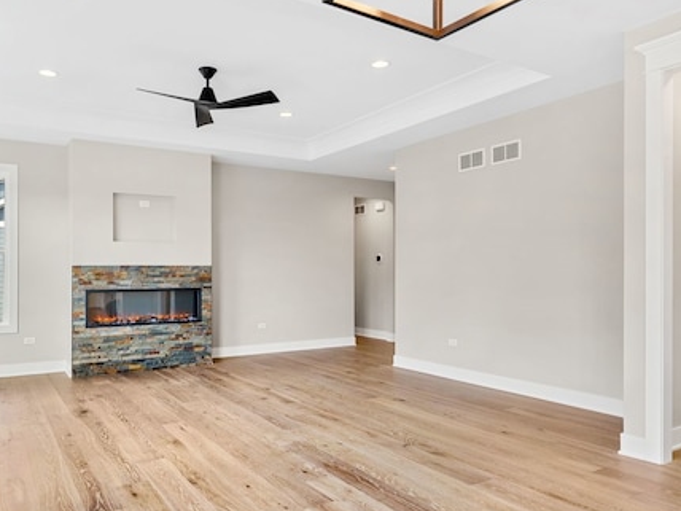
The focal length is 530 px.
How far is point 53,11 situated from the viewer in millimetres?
3570

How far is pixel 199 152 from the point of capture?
6.89 meters

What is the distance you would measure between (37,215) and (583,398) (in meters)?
6.18

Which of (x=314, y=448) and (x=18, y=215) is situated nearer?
(x=314, y=448)

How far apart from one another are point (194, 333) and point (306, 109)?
3141 mm

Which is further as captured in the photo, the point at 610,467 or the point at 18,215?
the point at 18,215

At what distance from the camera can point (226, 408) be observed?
4.55 meters

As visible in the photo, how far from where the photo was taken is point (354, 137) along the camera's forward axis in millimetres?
6701

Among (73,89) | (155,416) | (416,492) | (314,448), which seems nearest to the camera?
(416,492)

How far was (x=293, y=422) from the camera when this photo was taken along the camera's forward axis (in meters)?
4.16

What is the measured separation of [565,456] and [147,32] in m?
4.13

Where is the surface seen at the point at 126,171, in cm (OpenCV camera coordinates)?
(-263, -103, 643)

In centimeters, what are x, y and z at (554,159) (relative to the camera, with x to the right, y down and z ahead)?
(195, -86, 523)

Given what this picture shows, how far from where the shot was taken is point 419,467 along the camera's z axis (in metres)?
3.25

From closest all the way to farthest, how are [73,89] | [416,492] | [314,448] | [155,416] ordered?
[416,492] → [314,448] → [155,416] → [73,89]

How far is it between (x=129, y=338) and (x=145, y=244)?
118 cm

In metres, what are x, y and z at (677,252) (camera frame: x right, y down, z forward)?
(2.23, 0.00, 3.81)

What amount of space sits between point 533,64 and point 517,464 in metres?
2.90

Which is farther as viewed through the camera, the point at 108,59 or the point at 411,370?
the point at 411,370

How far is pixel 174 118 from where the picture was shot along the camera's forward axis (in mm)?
6131

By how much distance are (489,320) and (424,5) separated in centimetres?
332

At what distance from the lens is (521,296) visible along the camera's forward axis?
5456 millimetres

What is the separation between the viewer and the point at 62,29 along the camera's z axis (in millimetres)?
3826
